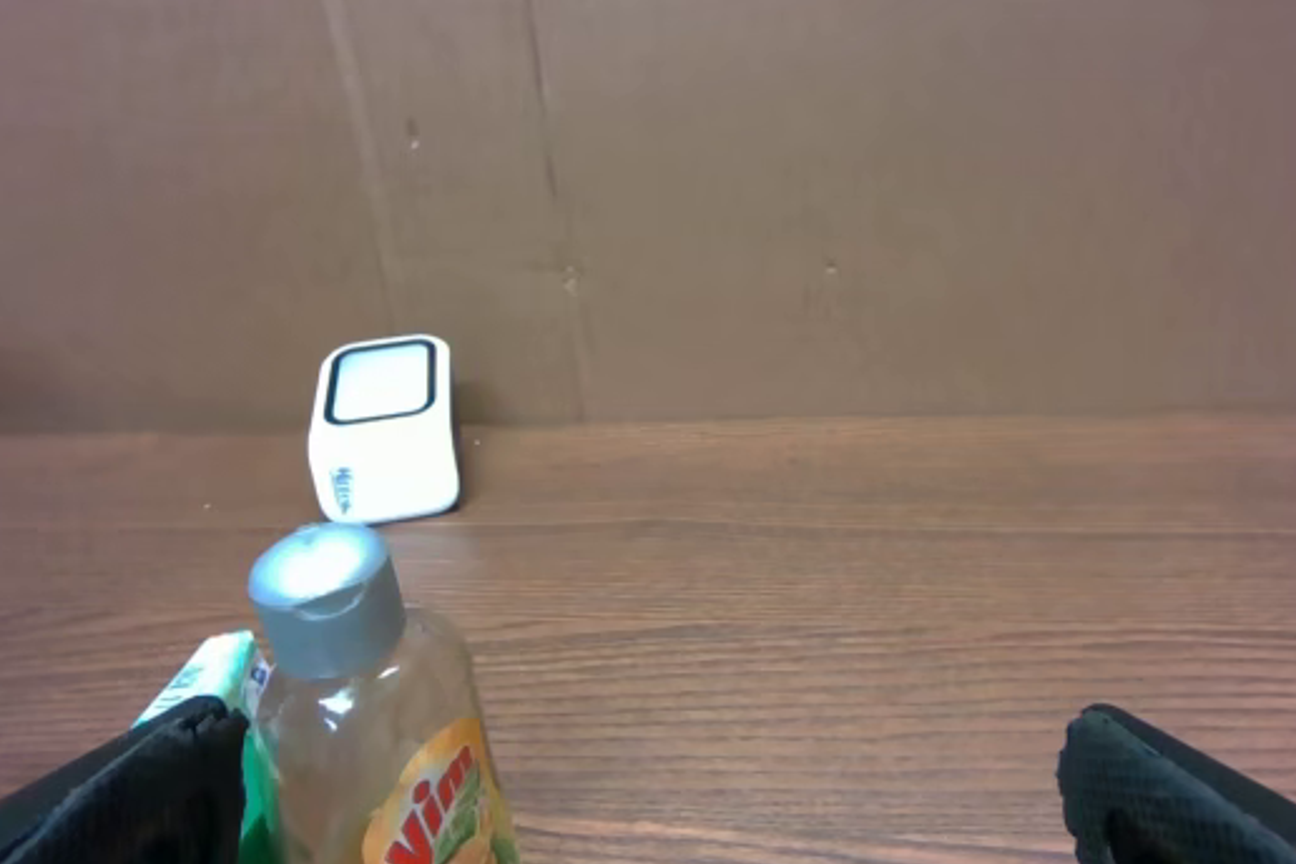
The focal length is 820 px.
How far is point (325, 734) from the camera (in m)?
0.186
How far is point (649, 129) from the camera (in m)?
0.553
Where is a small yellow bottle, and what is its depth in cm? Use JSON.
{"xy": [370, 727], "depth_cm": 18.8}
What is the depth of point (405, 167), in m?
0.593
